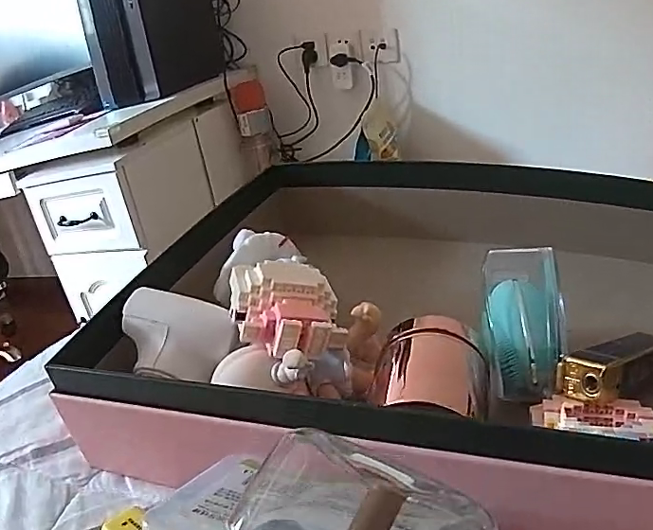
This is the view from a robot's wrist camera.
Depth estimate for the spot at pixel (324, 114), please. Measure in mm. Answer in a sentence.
The spot at pixel (324, 114) lies at roughly 1405 mm from the camera.

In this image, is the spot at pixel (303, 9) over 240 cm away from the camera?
No

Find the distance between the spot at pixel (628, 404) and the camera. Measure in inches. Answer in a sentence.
Along the camera's viewing axis, the spot at pixel (628, 404) is 7.5 in out.

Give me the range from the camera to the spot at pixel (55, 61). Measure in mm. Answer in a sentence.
The z-distance from the camera to the spot at pixel (55, 61) is 1440 mm.

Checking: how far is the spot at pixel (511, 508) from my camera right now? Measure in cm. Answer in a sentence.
Along the camera's viewing axis, the spot at pixel (511, 508) is 16.2 cm out.

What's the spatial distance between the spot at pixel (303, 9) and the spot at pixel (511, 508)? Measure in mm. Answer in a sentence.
The spot at pixel (303, 9) and the spot at pixel (511, 508) sit about 1358 mm from each other.

